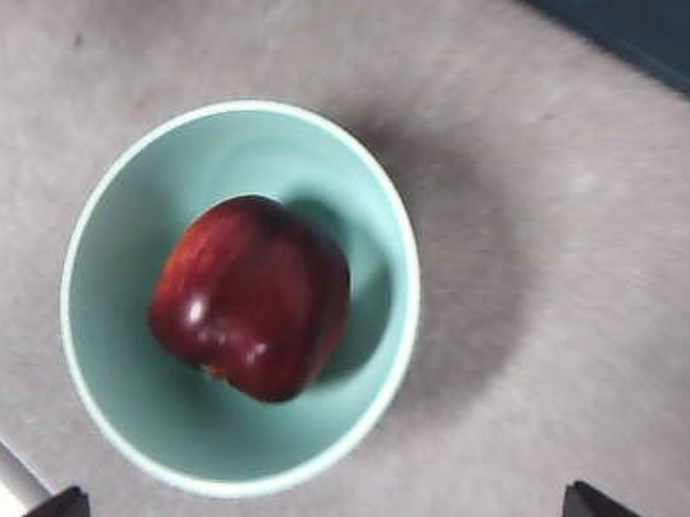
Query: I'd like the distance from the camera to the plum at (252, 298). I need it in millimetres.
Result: Maybe 248 mm.
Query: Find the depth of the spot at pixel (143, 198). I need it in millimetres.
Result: It's about 273 mm away.
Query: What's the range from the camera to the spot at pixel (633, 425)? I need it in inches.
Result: It's roughly 10.0 in from the lens.
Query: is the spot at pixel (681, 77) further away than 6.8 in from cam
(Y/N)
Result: Y.
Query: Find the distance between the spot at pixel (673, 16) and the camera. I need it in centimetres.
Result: Depth: 26.9 cm.
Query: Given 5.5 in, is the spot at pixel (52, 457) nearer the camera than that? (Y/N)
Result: N.
